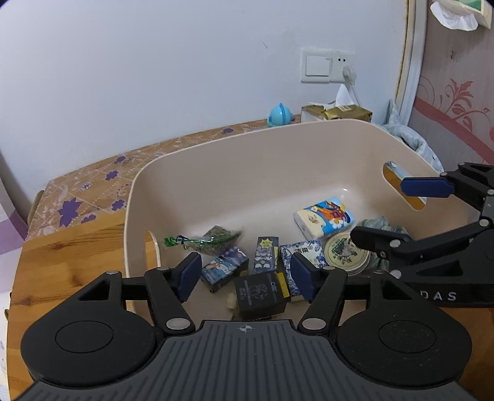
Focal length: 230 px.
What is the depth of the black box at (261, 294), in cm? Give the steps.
True size ≈ 3.8 cm
Edges: (236, 299), (282, 291)
Apparent size = sqrt((282 - 236)^2 + (299 - 291)^2) = 47 px
Distance from the camera = focal length * true size / apparent size = 230 * 3.8 / 47 = 18.6 cm
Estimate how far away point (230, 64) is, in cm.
42.4
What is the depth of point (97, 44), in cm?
29.4
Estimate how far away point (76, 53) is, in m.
0.28
